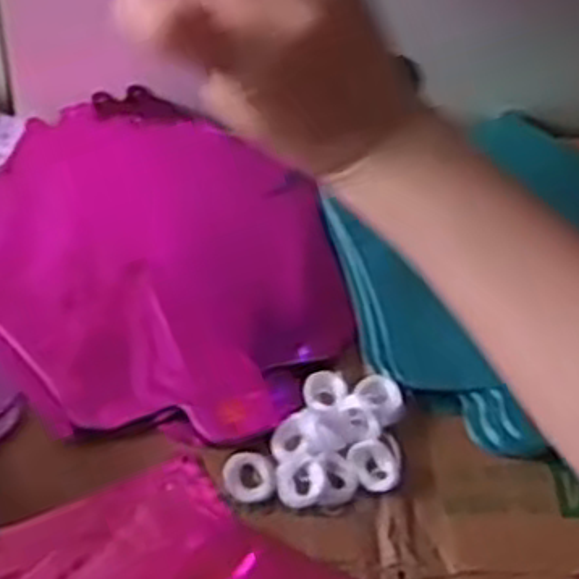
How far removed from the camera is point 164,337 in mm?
633

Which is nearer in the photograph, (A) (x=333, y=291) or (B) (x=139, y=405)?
(B) (x=139, y=405)

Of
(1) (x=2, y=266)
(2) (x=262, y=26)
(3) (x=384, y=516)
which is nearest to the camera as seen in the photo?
(2) (x=262, y=26)

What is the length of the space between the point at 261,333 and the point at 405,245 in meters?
0.252

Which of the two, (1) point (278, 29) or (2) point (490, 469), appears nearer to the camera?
(1) point (278, 29)

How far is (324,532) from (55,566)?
141 millimetres

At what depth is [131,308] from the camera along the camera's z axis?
0.647 metres

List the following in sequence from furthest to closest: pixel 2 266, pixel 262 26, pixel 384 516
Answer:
pixel 2 266 > pixel 384 516 > pixel 262 26

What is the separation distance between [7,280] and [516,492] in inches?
12.67

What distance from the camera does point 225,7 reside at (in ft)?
1.244

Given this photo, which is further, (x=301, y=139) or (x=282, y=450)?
(x=282, y=450)

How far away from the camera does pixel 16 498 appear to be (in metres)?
0.570

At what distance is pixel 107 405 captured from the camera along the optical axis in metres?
0.604

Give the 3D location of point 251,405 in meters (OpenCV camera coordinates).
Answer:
(-0.021, 0.065, 0.610)

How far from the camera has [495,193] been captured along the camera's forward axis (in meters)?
0.415

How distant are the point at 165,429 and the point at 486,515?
0.596ft

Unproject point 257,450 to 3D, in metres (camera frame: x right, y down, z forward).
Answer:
(-0.017, 0.088, 0.596)

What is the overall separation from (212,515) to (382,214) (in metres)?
0.223

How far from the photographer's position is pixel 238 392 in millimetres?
613

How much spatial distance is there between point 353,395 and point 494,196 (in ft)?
0.743

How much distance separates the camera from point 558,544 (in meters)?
0.579

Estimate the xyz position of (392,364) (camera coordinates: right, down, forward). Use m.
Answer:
(0.060, 0.044, 0.643)

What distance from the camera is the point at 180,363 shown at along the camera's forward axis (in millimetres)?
623
